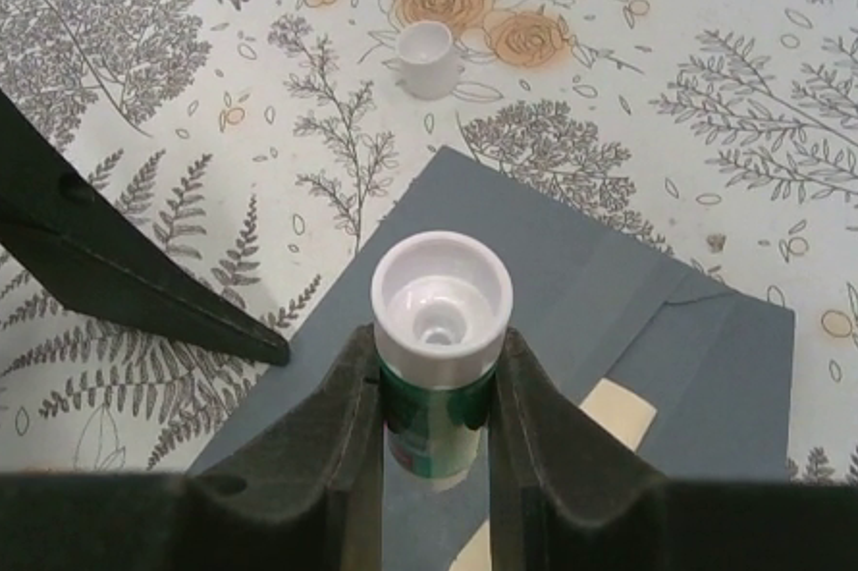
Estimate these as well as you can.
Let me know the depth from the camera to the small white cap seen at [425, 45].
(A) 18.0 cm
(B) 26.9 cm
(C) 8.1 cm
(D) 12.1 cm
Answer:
B
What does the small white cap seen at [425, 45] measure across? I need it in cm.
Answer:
2.1 cm
